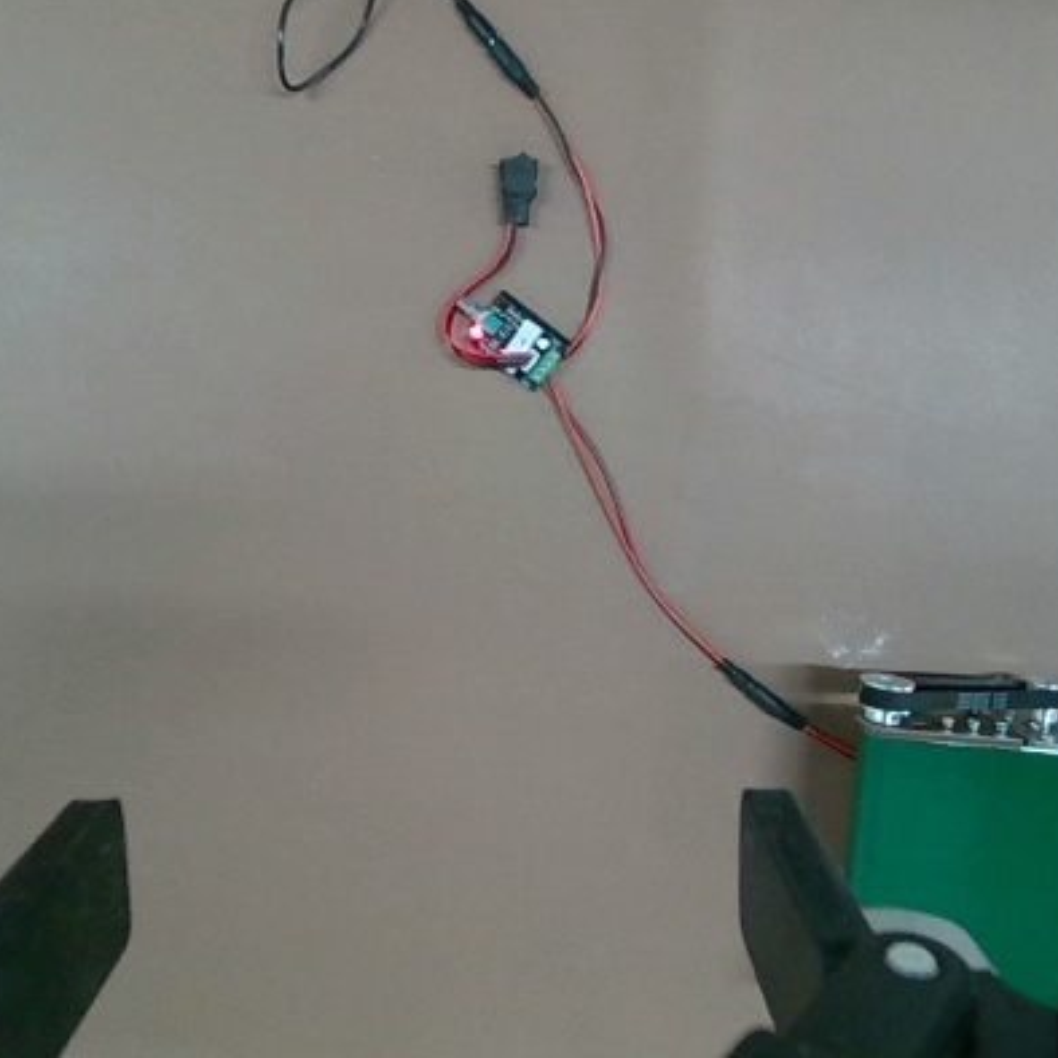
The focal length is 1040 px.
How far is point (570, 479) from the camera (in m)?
0.591
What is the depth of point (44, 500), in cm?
58.4
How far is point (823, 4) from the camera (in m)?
0.586
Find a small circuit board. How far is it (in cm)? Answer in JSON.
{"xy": [511, 326], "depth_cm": 57.7}
